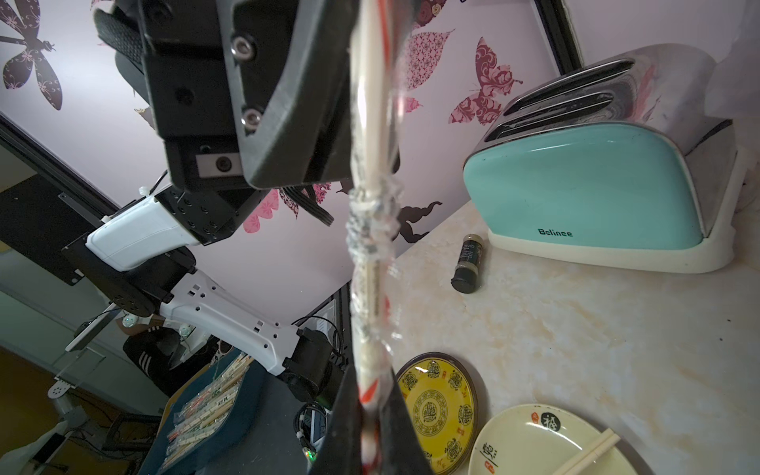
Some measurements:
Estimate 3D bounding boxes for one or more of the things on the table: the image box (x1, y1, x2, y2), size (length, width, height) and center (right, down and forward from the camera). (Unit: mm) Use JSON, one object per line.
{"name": "black spice bottle", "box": [451, 234, 484, 293], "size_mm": [109, 32, 39], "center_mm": [172, 46, 504]}

